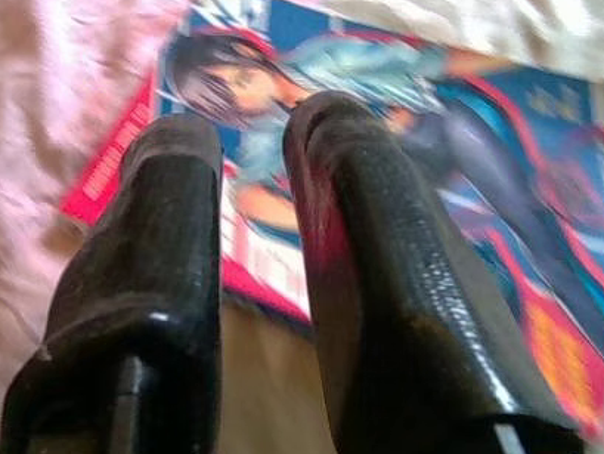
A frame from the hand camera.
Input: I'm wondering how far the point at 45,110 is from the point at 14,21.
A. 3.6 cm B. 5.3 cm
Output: B.
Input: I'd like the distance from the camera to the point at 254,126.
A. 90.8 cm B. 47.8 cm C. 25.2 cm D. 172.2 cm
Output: C.
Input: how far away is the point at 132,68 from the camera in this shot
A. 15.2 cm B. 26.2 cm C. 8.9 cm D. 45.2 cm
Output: B.
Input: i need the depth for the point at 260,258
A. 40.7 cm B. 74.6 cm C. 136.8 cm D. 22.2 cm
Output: D.
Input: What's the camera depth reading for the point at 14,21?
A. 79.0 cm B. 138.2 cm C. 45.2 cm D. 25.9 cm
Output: D.
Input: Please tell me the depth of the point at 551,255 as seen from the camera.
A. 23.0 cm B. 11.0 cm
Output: A.
